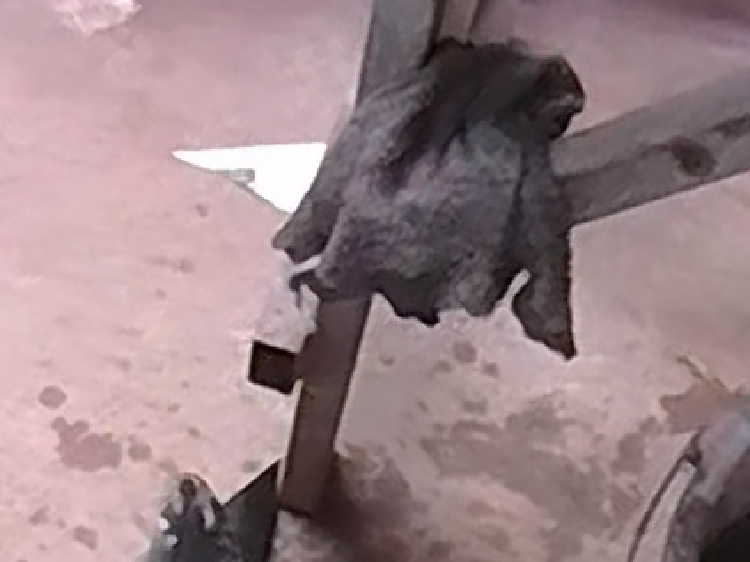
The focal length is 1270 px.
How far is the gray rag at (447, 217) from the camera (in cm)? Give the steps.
Edge pixels: (435, 43), (435, 325)
Actual span ≈ 11.2 cm
Span in pixels = 325 - 43 = 282 px
Distance from the camera = focal length · actual span / span in pixels = 1270 · 11.2 / 282 = 50.4 cm
